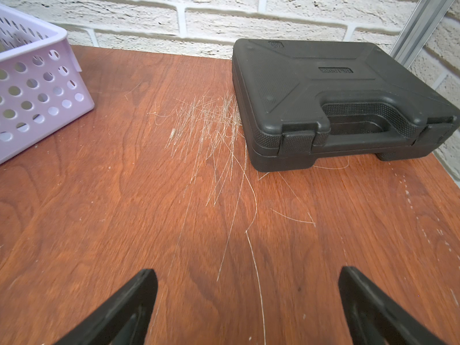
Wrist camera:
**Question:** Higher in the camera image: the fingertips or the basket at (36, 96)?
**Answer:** the basket at (36, 96)

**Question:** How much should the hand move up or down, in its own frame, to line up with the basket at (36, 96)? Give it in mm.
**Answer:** 64 millimetres up

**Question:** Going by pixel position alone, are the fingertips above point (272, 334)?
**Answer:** yes

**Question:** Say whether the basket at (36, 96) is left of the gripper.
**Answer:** yes

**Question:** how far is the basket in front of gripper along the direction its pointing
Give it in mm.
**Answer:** ~137 millimetres

